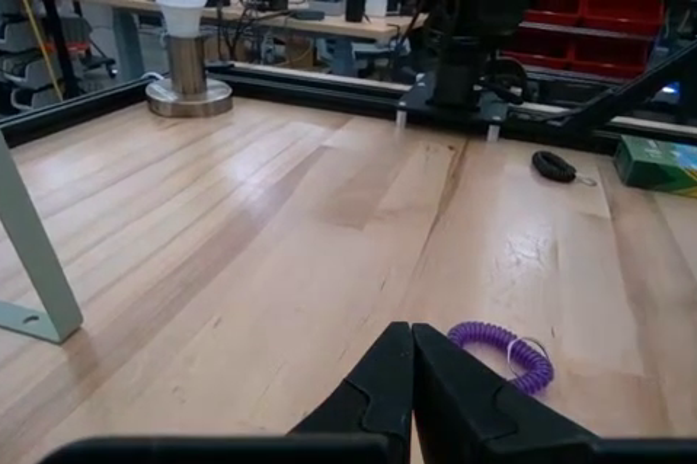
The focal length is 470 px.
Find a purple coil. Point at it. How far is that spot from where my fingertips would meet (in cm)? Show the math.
Where the fingertips would meet: at (412, 348), depth: about 11.0 cm
Purple coil: at (473, 332), depth: about 25.5 cm
Ahead = object depth - fingertip depth = 25.5 - 11.0 = 14.5 cm
Right of the fingertips: about 4.6 cm
Down from the fingertips: about 1.7 cm
Total distance = sqrt(ahead^2 + right^2 + down^2) = sqrt(14.5^2 + 4.6^2 + 1.7^2) = 15.3 cm
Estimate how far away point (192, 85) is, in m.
0.538
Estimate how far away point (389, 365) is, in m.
0.082
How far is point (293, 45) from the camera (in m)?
3.325
